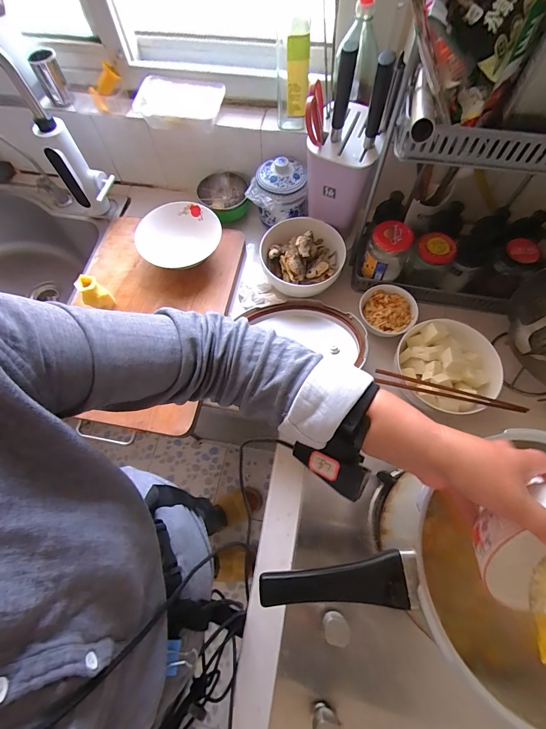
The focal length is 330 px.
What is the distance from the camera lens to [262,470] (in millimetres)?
1288

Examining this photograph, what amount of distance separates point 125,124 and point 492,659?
107.8 centimetres

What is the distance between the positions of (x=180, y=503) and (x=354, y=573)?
25.7 cm

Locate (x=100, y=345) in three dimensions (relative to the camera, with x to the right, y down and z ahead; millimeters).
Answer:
(-117, -13, 219)

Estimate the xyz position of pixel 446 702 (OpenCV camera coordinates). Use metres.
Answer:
(0.242, 0.472, 0.455)

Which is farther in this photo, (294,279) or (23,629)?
(294,279)

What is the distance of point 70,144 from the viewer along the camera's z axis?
26.40 inches

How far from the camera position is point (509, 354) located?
25.19 inches

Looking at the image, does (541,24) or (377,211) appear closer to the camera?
(541,24)

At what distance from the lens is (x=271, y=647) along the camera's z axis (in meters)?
0.471

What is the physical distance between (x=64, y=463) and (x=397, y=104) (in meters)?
0.575

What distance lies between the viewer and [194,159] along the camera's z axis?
0.745 m

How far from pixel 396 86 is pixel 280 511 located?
65.0 centimetres

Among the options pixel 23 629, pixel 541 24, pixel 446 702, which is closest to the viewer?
pixel 23 629

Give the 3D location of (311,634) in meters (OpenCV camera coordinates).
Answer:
(0.057, 0.400, 0.481)

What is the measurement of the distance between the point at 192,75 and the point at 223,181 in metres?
0.213

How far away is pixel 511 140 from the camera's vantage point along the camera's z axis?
1.279ft

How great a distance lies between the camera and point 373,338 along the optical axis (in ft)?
2.087

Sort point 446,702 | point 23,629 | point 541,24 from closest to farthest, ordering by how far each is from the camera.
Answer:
1. point 23,629
2. point 541,24
3. point 446,702

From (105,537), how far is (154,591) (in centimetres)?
11.3

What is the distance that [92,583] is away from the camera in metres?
0.215

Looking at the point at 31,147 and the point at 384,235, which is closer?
the point at 384,235

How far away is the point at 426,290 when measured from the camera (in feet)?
2.147
